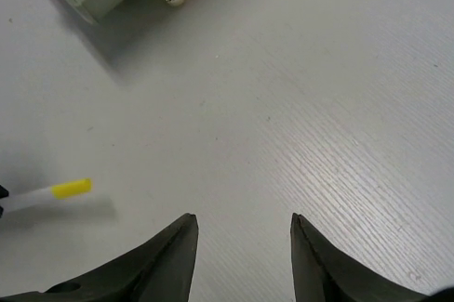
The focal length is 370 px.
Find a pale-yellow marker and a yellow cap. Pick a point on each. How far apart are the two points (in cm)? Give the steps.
Pale-yellow marker: at (40, 196), depth ≈ 30.7 cm
Yellow cap: at (71, 189), depth ≈ 29.6 cm
Offset across the image ≈ 3.2 cm
Depth offset = 30.7 − 29.6 = 1.1 cm
Straight-line distance = √(offset across the image² + depth offset²) = √(3.2² + 1.1²) = 3.4 cm
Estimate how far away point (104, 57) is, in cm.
39.8
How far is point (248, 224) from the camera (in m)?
0.322
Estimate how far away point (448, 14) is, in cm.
33.9
